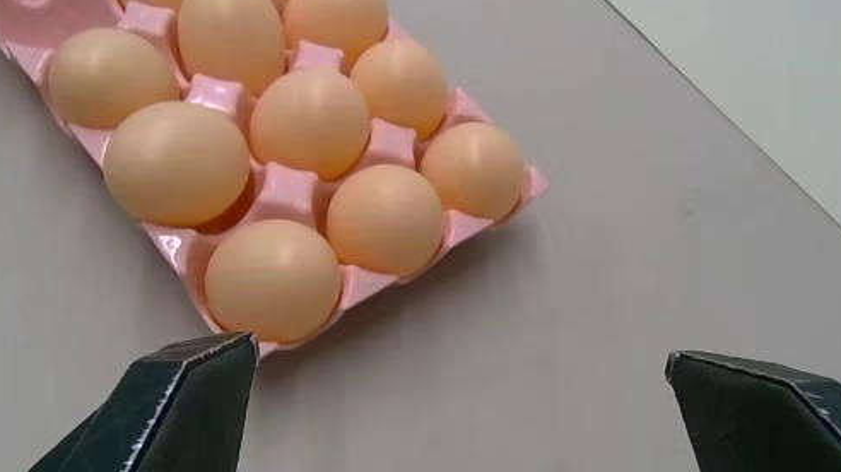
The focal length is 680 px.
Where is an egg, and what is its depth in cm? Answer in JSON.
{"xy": [178, 154], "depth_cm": 20.6}
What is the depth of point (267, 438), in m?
0.20
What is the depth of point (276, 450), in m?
0.20
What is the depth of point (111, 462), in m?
0.06
